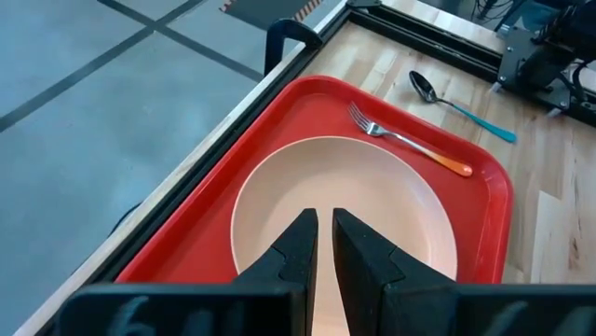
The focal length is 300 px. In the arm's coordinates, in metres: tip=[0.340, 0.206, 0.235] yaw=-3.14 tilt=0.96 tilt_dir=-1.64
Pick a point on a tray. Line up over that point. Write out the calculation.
Tray: at (184, 256)
Where the gripper would land: (288, 324)
Gap right in the picture ≈ -0.116 m
Gap up in the picture ≈ 0.066 m
Picture right, in the arm's axes = (cos(yaw), sin(yaw)) = (cos(-3.14), sin(-3.14)) = (-1.000, -0.002)
Picture up, in the arm's axes = (-sin(yaw), cos(yaw)) = (0.002, -1.000)
Move = gap right × picture right + gap up × picture up = -0.116 × (-1.000, -0.002) + 0.066 × (0.002, -1.000) = (0.116, -0.066) m
Target = tip + move = (0.340, 0.206) + (0.116, -0.066) = (0.456, 0.140) m
Length of the move = √(0.116² + (-0.066)²) = 0.133 m
Lined up before moving (within 0.02 m)? 0.133 ≥ 0.02, so no
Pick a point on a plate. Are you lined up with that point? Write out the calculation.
Plate: at (326, 173)
Where the gripper would land: (288, 324)
Gap right in the picture ≈ 0.046 m
Gap up in the picture ≈ 0.183 m
Picture right, in the arm's axes = (cos(yaw), sin(yaw)) = (cos(-3.14), sin(-3.14)) = (-1.000, -0.002)
Picture up, in the arm's axes = (-sin(yaw), cos(yaw)) = (0.002, -1.000)
Move = gap right × picture right + gap up × picture up = 0.046 × (-1.000, -0.002) + 0.183 × (0.002, -1.000) = (-0.046, -0.183) m
Target = tip + move = (0.340, 0.206) + (-0.046, -0.183) = (0.294, 0.023) m
Length of the move = √((-0.046)² + (-0.183)²) = 0.189 m
Lined up (within 0.02 m)? 0.189 ≥ 0.02, so no
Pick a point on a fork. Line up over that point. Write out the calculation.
Fork: at (371, 127)
Where the gripper would land: (288, 324)
Gap right in the picture ≈ 0.120 m
Gap up in the picture ≈ 0.272 m
Picture right, in the arm's axes = (cos(yaw), sin(yaw)) = (cos(-3.14), sin(-3.14)) = (-1.000, -0.002)
Picture up, in the arm's axes = (-sin(yaw), cos(yaw)) = (0.002, -1.000)
Move = gap right × picture right + gap up × picture up = 0.120 × (-1.000, -0.002) + 0.272 × (0.002, -1.000) = (-0.119, -0.272) m
Target = tip + move = (0.340, 0.206) + (-0.119, -0.272) = (0.221, -0.066) m
Length of the move = √((-0.119)² + (-0.272)²) = 0.297 m
Lined up before moving (within 0.02 m)? 0.297 ≥ 0.02, so no
